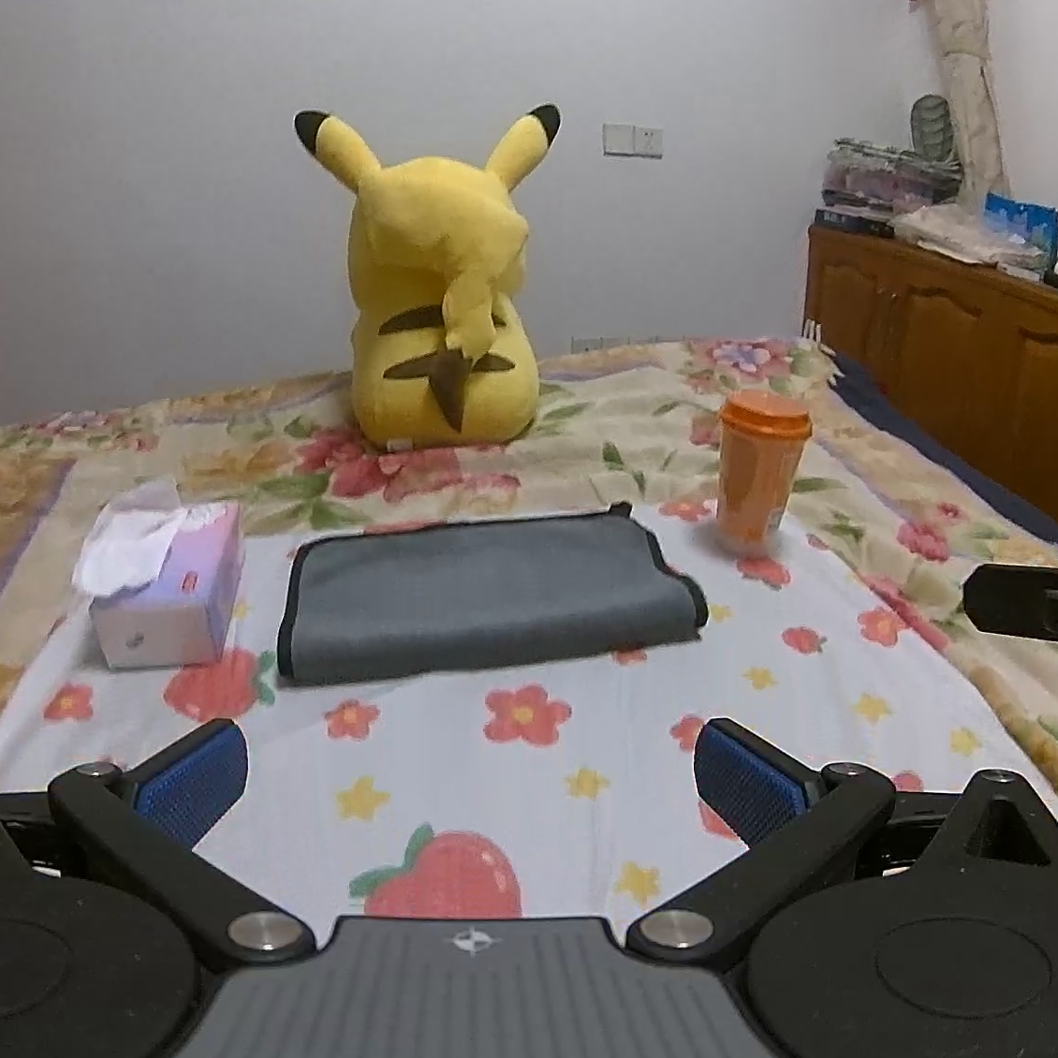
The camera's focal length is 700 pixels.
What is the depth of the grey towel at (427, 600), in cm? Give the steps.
True span ≈ 29.6 cm
Edge pixels: (284, 617), (674, 572)
Span in the image = √((674 − 284)² + (617 − 572)²) = 393 px
Depth = focal length × true span ÷ span in the image = 700 × 29.6 ÷ 393 = 52.7 cm
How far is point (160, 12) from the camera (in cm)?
117.6
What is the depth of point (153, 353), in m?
1.653
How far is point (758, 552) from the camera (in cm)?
58.6
